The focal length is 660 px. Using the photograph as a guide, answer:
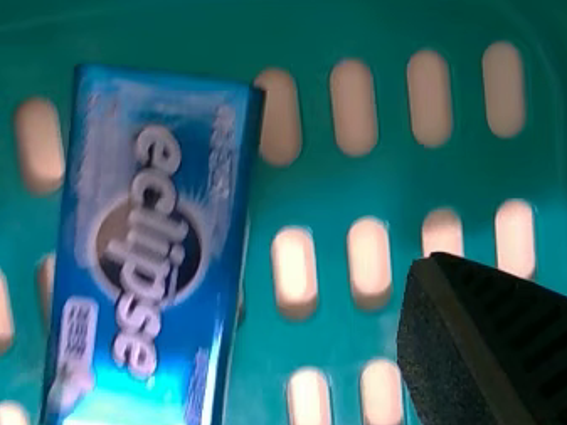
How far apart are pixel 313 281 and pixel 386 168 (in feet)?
0.10

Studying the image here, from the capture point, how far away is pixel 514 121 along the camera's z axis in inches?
6.40

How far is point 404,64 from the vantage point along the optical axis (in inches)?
6.21

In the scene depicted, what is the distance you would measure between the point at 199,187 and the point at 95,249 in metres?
0.03

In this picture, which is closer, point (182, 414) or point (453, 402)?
point (453, 402)

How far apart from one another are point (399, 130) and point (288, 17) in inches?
1.46

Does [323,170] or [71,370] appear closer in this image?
[71,370]

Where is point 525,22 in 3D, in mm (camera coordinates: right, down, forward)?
(56, -44, 160)

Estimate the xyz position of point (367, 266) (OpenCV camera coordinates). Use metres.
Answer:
(0.020, 0.013, 0.161)

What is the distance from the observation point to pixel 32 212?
5.93 inches

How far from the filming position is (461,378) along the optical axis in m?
0.09

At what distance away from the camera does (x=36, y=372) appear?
155mm

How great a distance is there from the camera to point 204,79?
0.13m

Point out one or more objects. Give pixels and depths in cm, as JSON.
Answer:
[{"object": "blue box", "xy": [150, 259], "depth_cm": 13.2}]

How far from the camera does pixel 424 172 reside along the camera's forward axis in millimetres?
161

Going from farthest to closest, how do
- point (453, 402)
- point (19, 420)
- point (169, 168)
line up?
point (19, 420), point (169, 168), point (453, 402)

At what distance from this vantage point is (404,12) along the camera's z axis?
156 mm

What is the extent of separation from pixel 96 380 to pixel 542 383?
85 millimetres
